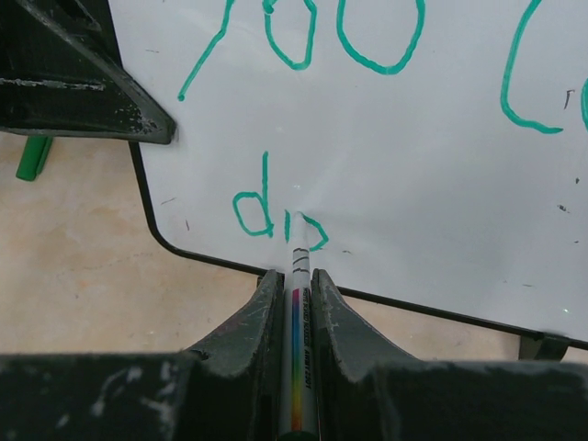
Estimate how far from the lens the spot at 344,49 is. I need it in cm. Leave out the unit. 15.1
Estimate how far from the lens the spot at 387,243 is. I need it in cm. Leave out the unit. 19.9
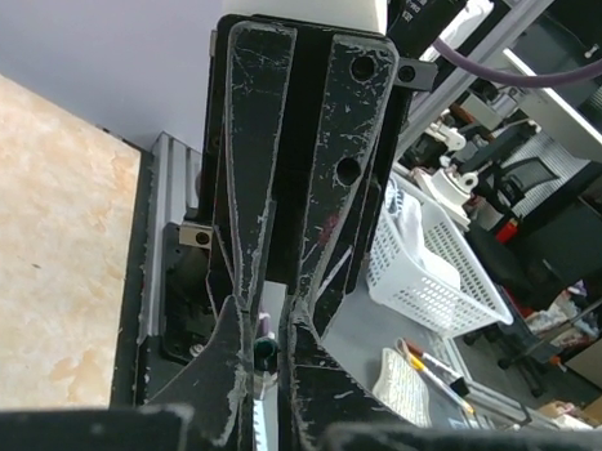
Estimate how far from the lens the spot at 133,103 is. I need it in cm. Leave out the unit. 77.3
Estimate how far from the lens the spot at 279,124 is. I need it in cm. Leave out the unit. 18.2
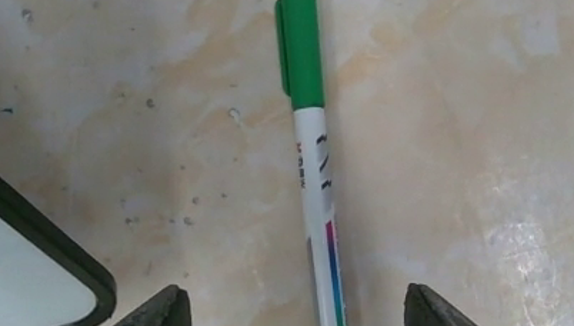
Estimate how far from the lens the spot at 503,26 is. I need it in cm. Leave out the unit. 20.5
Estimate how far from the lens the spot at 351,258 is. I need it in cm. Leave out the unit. 20.6
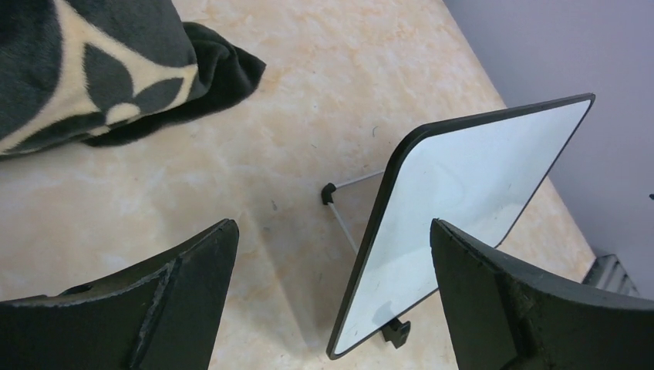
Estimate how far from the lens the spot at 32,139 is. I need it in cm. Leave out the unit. 18.7
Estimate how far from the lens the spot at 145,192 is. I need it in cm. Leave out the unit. 26.4
